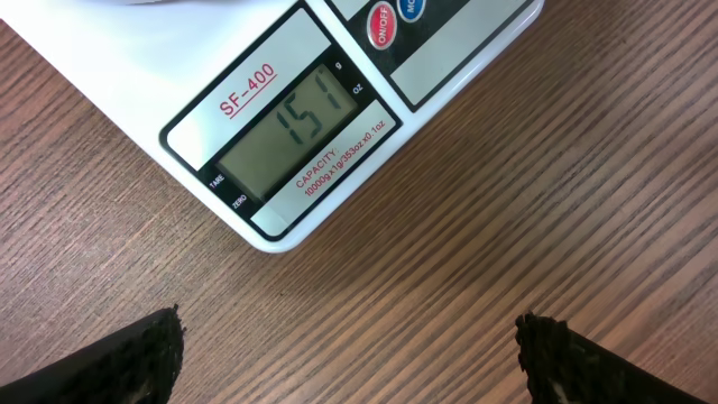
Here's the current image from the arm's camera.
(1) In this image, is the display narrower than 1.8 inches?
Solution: Yes.
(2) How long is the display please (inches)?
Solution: 2 inches.
